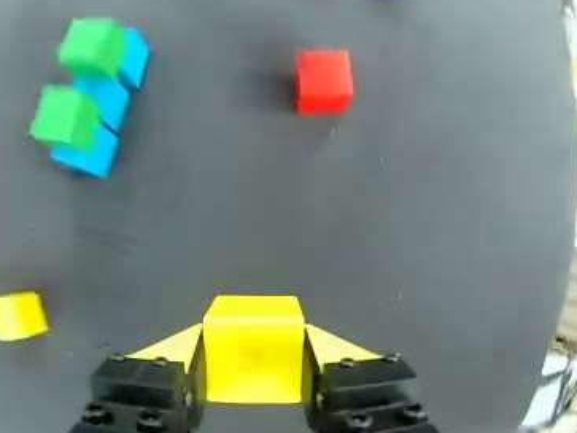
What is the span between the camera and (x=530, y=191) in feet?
0.706

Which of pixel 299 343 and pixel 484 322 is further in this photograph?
pixel 484 322

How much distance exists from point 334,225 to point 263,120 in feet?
0.265

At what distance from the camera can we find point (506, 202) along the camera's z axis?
0.213 meters

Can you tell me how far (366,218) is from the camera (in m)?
0.207

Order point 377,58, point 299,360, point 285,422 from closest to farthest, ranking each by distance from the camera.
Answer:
point 299,360
point 285,422
point 377,58

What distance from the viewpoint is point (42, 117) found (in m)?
0.144

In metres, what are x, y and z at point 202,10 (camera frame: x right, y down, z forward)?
(-0.062, -0.158, 0.215)

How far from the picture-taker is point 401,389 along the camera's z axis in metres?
0.071

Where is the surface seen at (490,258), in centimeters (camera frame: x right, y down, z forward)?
(14.7, 3.1, 20.9)

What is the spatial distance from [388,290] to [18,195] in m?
0.280

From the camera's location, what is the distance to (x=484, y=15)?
228 millimetres

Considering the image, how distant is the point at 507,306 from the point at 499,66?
7.63 inches

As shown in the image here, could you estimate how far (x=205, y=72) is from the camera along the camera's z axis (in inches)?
8.28

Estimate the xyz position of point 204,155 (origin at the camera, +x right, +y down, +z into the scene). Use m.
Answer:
(-0.053, -0.039, 0.206)

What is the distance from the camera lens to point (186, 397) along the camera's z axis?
0.072 meters

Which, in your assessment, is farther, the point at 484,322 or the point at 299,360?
the point at 484,322

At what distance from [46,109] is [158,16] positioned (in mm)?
123

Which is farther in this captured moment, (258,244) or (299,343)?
(258,244)

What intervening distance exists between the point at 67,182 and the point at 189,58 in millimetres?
126

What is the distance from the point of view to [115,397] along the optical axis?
66mm

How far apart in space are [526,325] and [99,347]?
32.1 cm

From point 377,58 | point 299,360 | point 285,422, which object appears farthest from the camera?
point 377,58
